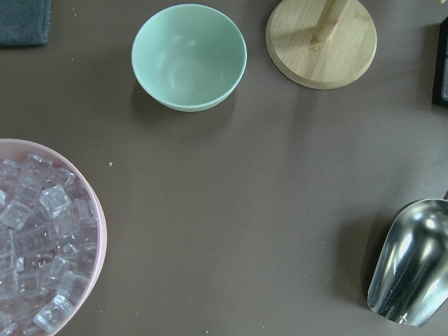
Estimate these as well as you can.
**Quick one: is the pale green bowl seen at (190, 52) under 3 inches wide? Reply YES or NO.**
NO.

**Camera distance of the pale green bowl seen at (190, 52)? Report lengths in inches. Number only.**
17

